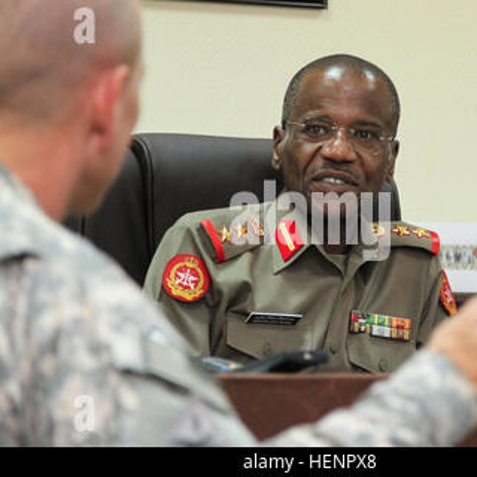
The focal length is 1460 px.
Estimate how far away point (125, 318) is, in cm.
116.4
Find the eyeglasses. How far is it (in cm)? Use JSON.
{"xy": [354, 134], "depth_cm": 208.9}
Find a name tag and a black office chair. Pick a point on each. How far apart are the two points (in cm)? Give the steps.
Name tag: pixel (273, 318), depth ≈ 195.8 cm
Black office chair: pixel (176, 191), depth ≈ 207.9 cm
Gap across the image ≈ 22.4 cm
Depth gap = 207.9 - 195.8 = 12.1 cm
Straight-line distance = √(gap across the image² + depth gap²) = √(22.4² + 12.1²) = 25.5 cm
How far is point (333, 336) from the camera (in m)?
1.987
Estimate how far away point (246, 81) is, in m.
2.478
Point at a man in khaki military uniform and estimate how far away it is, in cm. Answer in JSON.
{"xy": [300, 267], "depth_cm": 202.9}
